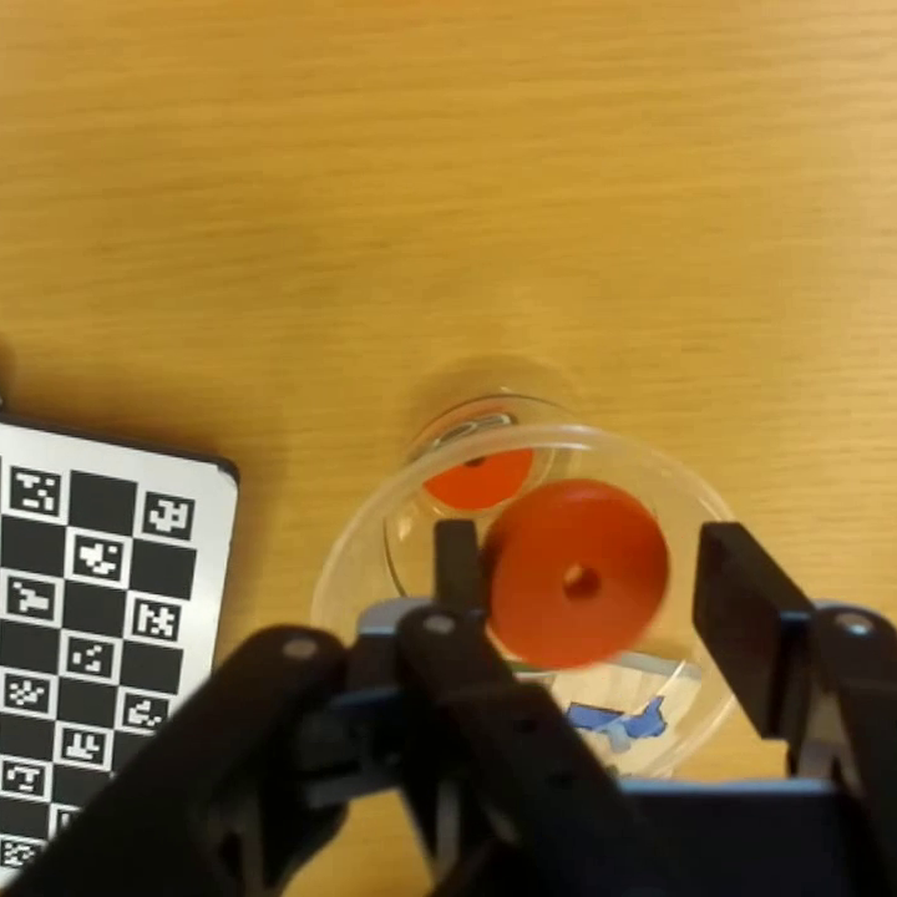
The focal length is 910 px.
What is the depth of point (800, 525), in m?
0.308
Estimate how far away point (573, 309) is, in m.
0.279
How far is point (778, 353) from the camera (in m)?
0.285
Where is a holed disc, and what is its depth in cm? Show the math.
Location: (572, 537)
Edge pixels: (574, 480), (582, 668)
Size in pixels = √((582 - 574)² + (668 - 480)²) = 188 px
Real size ≈ 3.7 cm
Distance from the camera = focal length · real size / size in pixels = 910 · 3.7 / 188 = 17.9 cm
